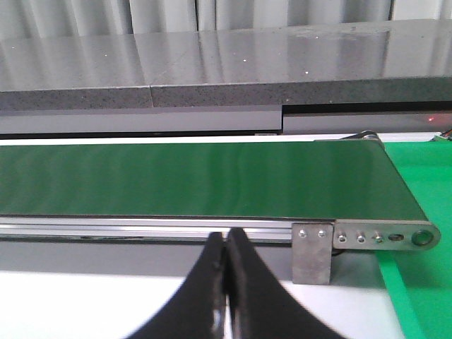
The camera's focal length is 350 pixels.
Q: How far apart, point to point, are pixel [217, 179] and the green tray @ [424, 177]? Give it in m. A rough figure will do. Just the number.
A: 0.29
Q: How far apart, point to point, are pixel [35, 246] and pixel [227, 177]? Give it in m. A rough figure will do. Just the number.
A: 0.23
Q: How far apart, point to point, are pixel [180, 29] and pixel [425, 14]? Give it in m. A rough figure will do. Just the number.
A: 0.73
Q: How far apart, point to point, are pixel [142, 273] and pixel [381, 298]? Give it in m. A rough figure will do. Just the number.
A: 0.22
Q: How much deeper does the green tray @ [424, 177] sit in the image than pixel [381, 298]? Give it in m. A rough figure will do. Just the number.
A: 0.16
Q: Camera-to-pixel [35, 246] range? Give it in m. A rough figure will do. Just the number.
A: 0.39
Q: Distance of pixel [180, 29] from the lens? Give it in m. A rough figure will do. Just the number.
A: 1.07
